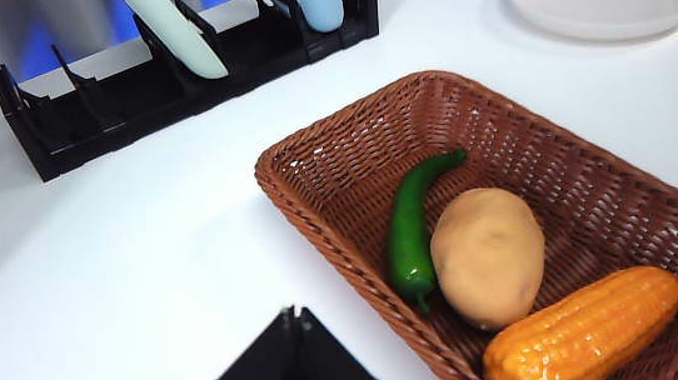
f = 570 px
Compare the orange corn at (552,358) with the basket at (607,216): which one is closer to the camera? orange corn
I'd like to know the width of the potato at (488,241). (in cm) 6
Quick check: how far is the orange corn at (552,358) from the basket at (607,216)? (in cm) 14
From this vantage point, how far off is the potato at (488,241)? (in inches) 13
